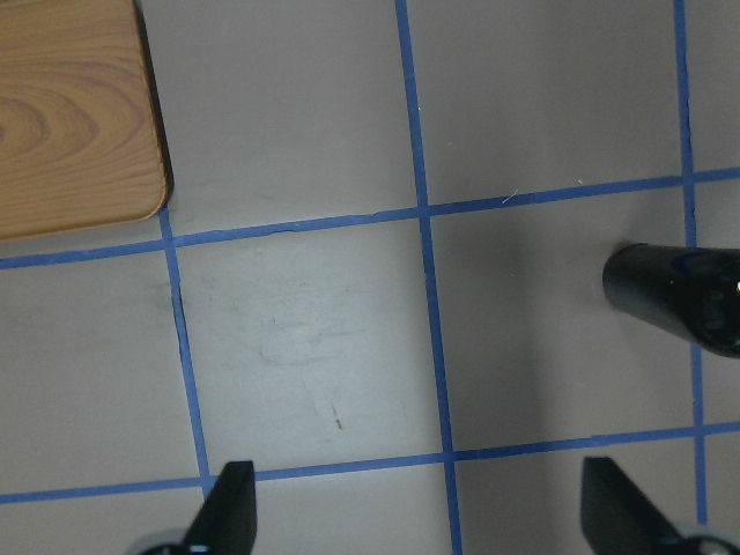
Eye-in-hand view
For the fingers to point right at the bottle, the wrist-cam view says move up.
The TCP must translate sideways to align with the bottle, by 0.199 meters to the right.
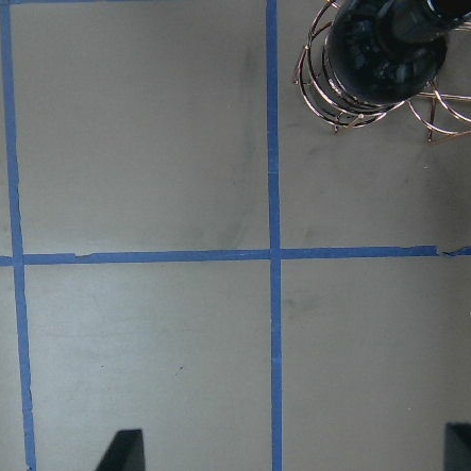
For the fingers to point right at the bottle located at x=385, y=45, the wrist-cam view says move up.
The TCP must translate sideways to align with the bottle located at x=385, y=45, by 0.059 meters to the right.
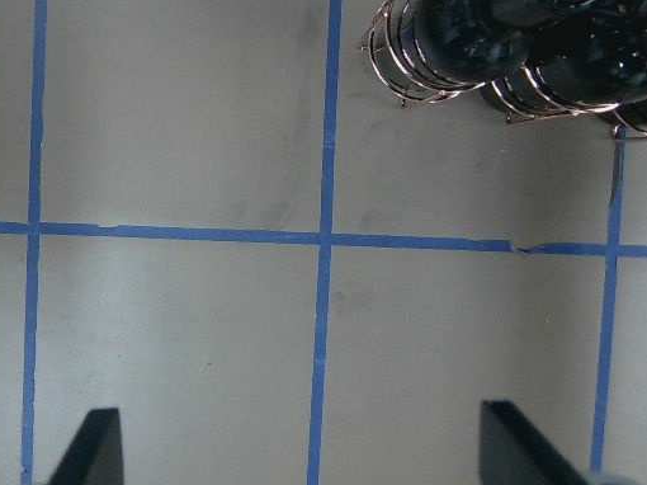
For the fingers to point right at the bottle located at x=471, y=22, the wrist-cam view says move up.
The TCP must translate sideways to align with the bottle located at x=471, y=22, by 0.100 meters to the right.
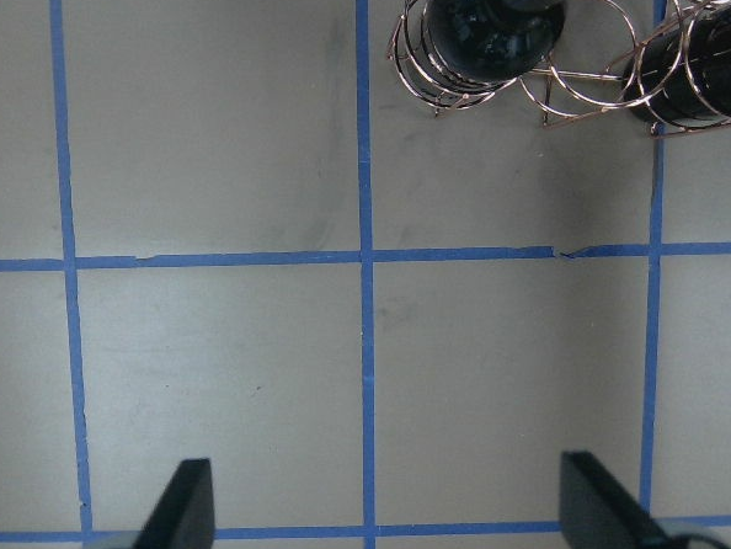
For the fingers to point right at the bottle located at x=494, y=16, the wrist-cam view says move up.
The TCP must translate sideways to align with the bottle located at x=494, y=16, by 0.061 meters to the right.
